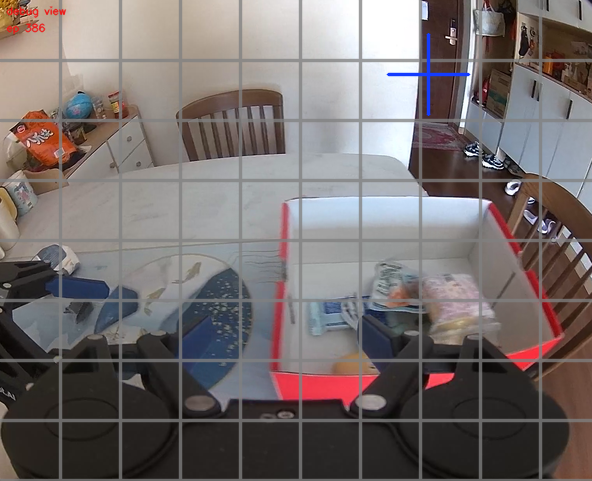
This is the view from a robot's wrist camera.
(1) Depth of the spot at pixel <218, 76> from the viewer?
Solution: 108.1 cm
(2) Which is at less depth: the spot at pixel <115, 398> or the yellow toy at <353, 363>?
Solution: The spot at pixel <115, 398>
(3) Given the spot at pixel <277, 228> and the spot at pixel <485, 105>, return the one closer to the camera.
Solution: The spot at pixel <277, 228>
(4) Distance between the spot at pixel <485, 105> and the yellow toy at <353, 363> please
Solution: 286.5 cm
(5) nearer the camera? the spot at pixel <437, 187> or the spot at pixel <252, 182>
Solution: The spot at pixel <252, 182>
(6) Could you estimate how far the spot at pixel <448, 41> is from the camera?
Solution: 208.5 cm
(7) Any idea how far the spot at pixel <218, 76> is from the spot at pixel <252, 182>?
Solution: 81.1 cm
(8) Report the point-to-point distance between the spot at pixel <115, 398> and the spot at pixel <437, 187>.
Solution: 216.7 cm
